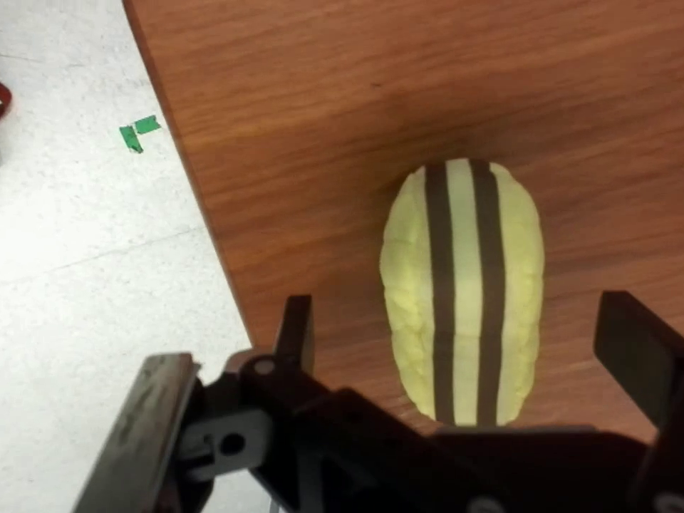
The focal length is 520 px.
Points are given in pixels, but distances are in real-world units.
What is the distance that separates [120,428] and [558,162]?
168 mm

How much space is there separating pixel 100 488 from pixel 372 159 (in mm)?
140

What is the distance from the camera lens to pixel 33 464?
1116 mm

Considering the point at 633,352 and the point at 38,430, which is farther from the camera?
the point at 38,430

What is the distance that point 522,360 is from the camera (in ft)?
0.53

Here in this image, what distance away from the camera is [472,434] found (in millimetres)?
96

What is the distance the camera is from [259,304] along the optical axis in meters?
0.22

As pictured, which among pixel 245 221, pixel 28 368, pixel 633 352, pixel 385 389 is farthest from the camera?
pixel 28 368

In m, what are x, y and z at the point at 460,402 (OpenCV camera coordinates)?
(0.039, 0.048, 0.172)

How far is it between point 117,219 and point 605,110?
2.839ft

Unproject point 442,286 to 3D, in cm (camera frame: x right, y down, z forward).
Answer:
(3.0, 0.9, 15.4)

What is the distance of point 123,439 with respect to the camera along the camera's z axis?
0.09m

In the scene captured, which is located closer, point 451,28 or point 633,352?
point 633,352

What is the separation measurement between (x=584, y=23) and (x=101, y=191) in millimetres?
863

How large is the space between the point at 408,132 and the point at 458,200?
4.6 centimetres

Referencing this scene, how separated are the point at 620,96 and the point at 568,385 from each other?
0.422 ft

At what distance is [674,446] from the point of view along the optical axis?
0.08m

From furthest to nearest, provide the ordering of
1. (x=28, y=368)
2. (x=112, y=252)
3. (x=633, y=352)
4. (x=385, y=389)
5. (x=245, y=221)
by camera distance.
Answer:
(x=28, y=368)
(x=112, y=252)
(x=385, y=389)
(x=245, y=221)
(x=633, y=352)

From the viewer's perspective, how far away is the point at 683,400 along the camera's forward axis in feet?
0.30

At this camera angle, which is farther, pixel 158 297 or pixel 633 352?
pixel 158 297

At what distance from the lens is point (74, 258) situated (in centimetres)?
93.4

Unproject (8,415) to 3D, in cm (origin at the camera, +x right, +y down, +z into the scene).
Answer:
(-65.9, 31.4, 106.7)

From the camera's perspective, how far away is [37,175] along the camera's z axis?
34.61 inches
